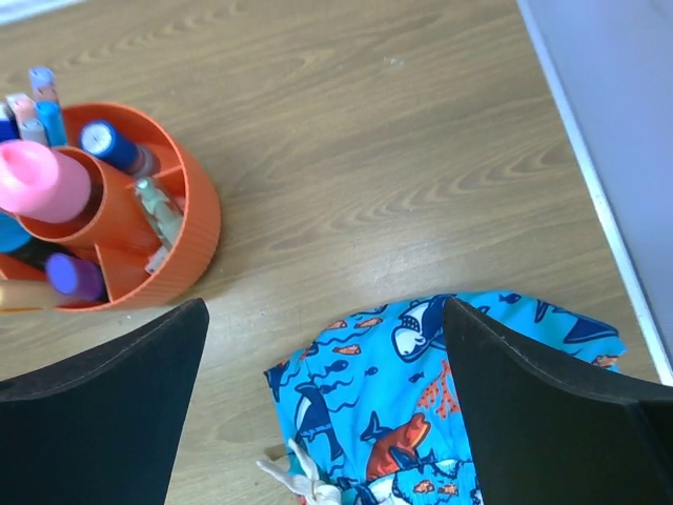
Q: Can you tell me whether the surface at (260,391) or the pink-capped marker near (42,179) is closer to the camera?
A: the pink-capped marker near (42,179)
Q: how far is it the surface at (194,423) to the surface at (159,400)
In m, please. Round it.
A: 0.27 metres
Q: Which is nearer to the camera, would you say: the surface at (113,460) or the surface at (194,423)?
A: the surface at (113,460)
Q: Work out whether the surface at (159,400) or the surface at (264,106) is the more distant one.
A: the surface at (264,106)
